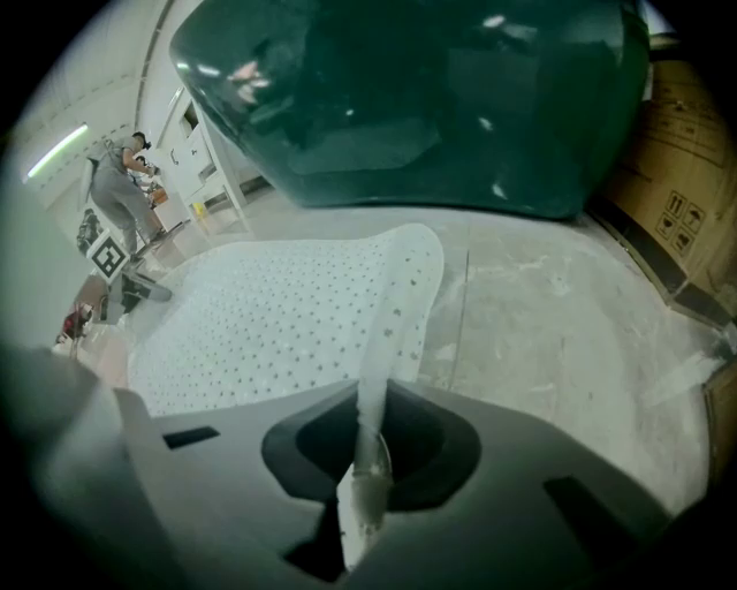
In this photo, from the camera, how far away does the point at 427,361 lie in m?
0.122

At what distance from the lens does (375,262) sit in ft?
0.609

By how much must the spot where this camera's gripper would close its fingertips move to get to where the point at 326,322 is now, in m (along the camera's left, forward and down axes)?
(0.038, 0.053, -0.026)

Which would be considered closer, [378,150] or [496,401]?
[496,401]

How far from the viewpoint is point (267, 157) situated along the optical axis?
0.288 meters

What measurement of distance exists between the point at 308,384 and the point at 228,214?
0.988 metres

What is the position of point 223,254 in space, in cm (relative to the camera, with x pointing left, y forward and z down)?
(34.7, 32.3, -9.1)

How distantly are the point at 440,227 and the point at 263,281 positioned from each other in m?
0.279

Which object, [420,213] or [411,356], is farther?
[420,213]

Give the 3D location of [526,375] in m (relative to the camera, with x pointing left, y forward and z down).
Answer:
(-0.119, 0.102, 0.064)

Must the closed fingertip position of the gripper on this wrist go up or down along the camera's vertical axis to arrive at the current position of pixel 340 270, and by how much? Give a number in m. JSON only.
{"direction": "up", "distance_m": 0.080}

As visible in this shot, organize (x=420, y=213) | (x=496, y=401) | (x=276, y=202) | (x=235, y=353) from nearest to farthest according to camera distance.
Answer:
1. (x=496, y=401)
2. (x=235, y=353)
3. (x=420, y=213)
4. (x=276, y=202)

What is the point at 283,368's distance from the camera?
0.134 meters

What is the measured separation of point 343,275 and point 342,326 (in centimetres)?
6.1

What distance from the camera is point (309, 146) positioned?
255 millimetres

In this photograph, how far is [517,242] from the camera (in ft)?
0.690

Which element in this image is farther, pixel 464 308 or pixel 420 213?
pixel 420 213

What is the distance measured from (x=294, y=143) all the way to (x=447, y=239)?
1.087 feet

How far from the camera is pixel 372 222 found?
0.972ft

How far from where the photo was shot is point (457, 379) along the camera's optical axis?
113mm

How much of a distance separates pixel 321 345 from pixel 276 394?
62 millimetres

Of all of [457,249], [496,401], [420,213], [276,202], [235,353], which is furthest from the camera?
[276,202]

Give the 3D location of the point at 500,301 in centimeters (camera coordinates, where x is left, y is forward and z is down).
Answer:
(-12.6, 15.1, 0.8)

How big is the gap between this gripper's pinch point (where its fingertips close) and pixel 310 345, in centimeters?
6.4

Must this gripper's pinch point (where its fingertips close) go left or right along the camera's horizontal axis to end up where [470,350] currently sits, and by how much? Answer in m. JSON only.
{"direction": "right", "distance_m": 0.084}

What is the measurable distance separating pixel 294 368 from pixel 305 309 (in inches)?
2.47

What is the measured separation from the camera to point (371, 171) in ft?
0.901
